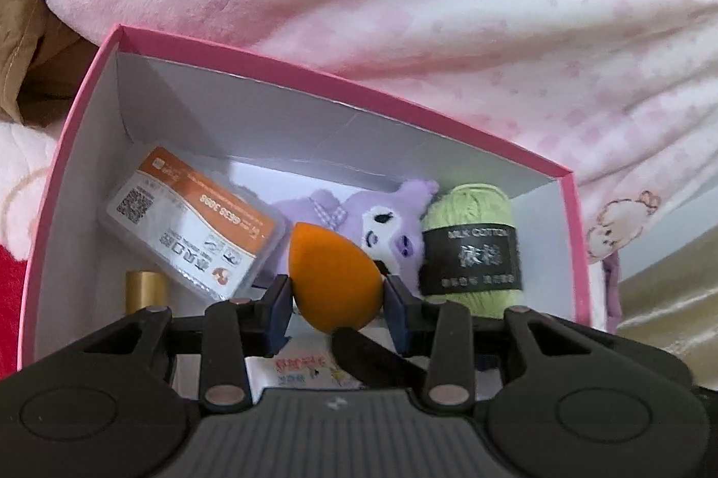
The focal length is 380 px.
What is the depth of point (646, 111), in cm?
22.0
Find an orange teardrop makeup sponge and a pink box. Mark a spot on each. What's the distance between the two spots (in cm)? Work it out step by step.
Orange teardrop makeup sponge: pixel (337, 282), depth: about 14.7 cm
Pink box: pixel (289, 130), depth: about 20.3 cm
Difference in the image plane: about 7.4 cm
Depth difference = 20.3 - 14.7 = 5.6 cm
Distance = sqrt(difference in the image plane^2 + depth difference^2) = sqrt(7.4^2 + 5.6^2) = 9.3 cm
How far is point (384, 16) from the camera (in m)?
0.180
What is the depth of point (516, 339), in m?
0.078
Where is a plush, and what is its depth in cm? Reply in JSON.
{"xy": [383, 224], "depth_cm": 22.9}
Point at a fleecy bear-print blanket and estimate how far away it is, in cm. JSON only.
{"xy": [565, 17], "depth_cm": 17.3}
